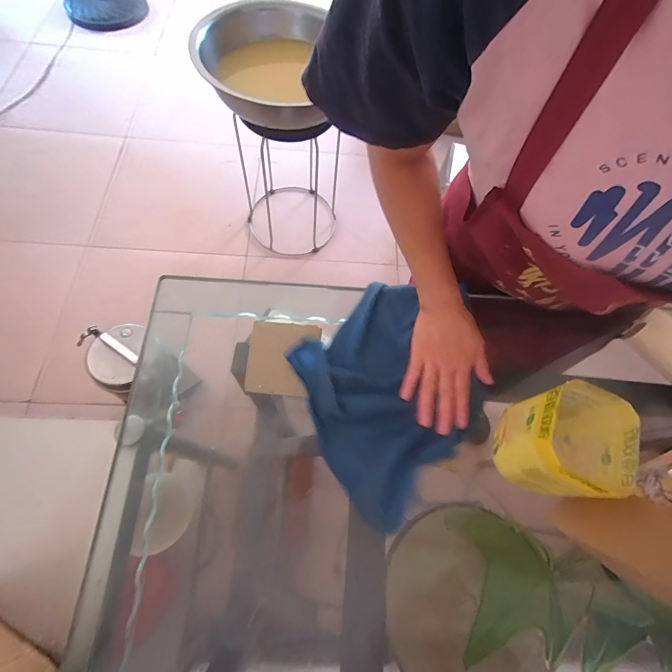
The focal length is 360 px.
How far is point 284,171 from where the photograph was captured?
1460 millimetres

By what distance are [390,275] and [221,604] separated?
1.131 meters

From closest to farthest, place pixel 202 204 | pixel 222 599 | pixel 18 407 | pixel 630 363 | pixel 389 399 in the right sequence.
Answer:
pixel 389 399 < pixel 630 363 < pixel 222 599 < pixel 18 407 < pixel 202 204

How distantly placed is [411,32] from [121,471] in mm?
511

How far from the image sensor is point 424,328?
0.467 m

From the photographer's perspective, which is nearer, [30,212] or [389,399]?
[389,399]

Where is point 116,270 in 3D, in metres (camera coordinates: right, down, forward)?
(-0.760, -0.228, 1.235)

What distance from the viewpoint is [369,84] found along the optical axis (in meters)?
0.238

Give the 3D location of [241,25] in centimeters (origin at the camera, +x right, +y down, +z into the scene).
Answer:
(-25.0, -82.0, 94.2)

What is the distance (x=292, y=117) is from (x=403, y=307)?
0.690 meters

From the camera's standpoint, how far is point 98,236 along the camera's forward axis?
1.299 metres

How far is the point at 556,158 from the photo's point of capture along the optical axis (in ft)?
0.667

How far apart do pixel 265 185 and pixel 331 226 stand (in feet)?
1.117

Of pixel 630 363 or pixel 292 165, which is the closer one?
pixel 630 363

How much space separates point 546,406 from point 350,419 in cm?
20.7

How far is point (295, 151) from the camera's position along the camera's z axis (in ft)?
4.645

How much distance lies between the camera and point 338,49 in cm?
23.1

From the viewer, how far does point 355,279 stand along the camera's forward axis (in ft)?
4.585

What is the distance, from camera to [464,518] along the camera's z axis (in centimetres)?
61.1

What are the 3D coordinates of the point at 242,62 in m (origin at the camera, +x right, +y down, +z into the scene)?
(-0.265, -0.777, 1.015)

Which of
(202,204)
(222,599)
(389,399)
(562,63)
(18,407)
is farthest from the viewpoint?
(202,204)

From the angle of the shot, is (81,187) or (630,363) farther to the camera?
(81,187)

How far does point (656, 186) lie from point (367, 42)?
17.6 centimetres
